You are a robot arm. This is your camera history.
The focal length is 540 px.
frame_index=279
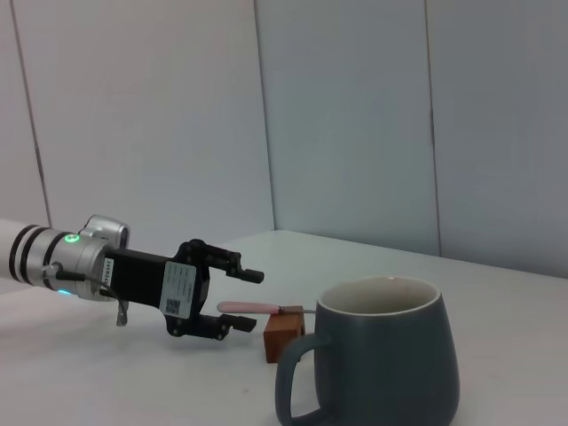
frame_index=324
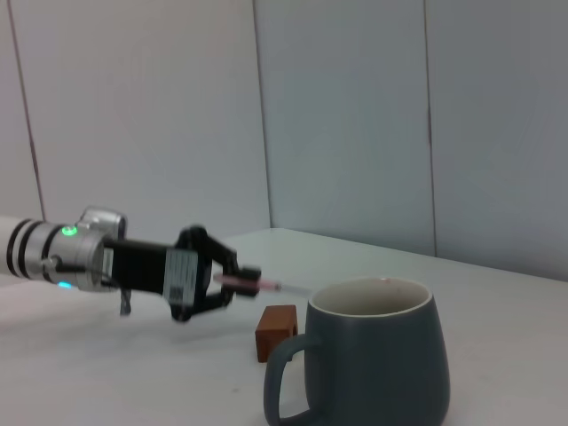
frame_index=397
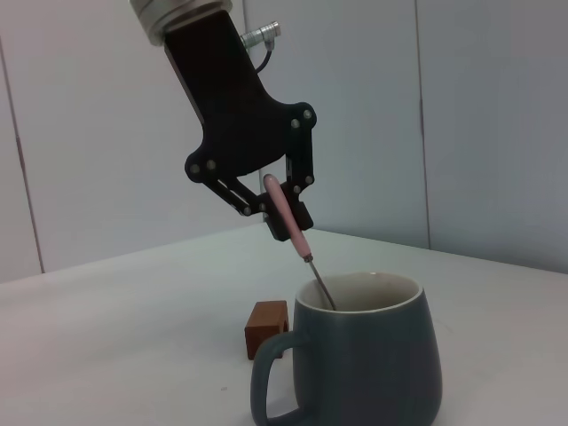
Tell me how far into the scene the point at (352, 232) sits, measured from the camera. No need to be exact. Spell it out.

Thirty-five inches.

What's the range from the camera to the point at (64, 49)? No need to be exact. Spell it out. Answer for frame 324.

Thirty-two inches.

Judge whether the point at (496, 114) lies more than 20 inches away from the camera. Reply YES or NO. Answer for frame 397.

YES.

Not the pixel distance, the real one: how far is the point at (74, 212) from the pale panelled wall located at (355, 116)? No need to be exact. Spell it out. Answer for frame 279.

Eighteen inches.

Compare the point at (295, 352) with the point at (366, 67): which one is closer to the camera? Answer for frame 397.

The point at (295, 352).

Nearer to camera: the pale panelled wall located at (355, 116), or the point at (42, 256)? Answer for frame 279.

The point at (42, 256).

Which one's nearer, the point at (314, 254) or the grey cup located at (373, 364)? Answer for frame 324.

The grey cup located at (373, 364).

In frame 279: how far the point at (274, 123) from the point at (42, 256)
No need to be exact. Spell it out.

Twenty-three inches.

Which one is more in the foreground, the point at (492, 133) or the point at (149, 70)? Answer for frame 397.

The point at (492, 133).

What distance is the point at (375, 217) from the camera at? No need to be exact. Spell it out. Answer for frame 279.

Thirty-four inches.

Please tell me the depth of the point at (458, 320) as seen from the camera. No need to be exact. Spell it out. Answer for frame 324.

Twenty-one inches.

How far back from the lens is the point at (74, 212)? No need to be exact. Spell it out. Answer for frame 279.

Thirty-three inches.

